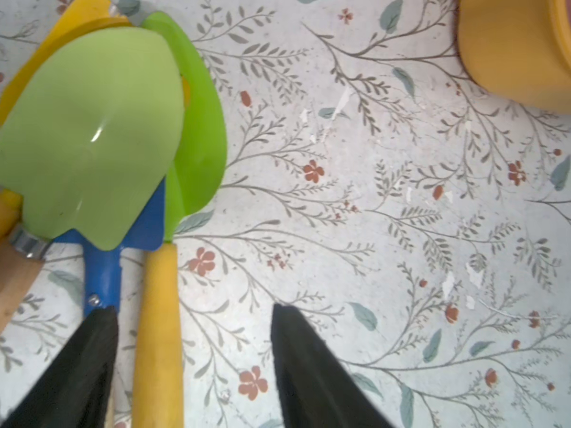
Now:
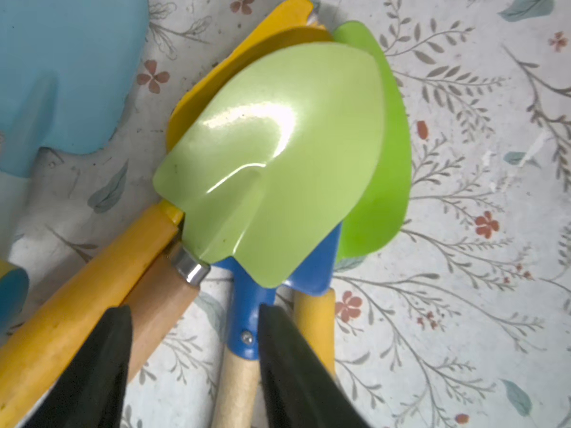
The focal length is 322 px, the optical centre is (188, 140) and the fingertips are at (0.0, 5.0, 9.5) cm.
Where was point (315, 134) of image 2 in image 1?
[124, 107]
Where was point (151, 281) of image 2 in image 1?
out of view
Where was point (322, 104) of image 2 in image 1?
[125, 80]
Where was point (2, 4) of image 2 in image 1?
out of view
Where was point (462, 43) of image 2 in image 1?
[268, 24]
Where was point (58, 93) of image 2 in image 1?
out of view
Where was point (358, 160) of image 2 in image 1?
[165, 125]
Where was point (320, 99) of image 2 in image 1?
[122, 76]
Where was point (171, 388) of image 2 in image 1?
[39, 370]
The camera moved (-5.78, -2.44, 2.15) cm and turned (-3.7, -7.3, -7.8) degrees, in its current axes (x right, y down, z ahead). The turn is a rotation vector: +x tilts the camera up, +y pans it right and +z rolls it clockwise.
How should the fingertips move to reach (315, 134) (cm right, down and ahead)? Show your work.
Match in image 1: (124, 107)
Lens distortion: small
Corrected for the turn = (124, 107) rotated by (3.7, 7.3, 7.8) degrees = (172, 81)
Shift in x = 172 - 315 = -143 px
Pixels from centre = 172 - 188 = -16 px
Depth = (focal length × move right - pixels from centre × move ahead) / shift = (322 × (-5.78) - (-16) × 2.15) / (-143) = (-1861.16 - (-34.4)) / (-143) = -1826.76 / (-143) = 12.8 cm
Right of the camera = (x - centre x) × depth / focal length = (315 - 188) × 12.8 / 322 = 5.0 cm
Down from the camera = (y - centre y) × depth / focal length = (134 - 140) × 12.8 / 322 = -0.2 cm
From the fingertips = (right, down, depth) - fingertips = (5.0, -0.2, 12.8) - (0.0, 5.0, 9.5) = (5.0, -5.2, 3.3) cm
Between the fingers? no
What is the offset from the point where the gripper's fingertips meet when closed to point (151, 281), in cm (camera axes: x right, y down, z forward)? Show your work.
Match in image 1: out of view, so can't triangulate
Depth by eye ≈ 13.1 cm
Right of the camera ≈ -1.5 cm
Down from the camera ≈ 5.4 cm
From the fingertips = (right, down, depth) - fingertips = (-1.5, 5.4, 13.1) - (0.0, 5.0, 9.5) = (-1.5, 0.4, 3.6) cm
Between the fingers? no
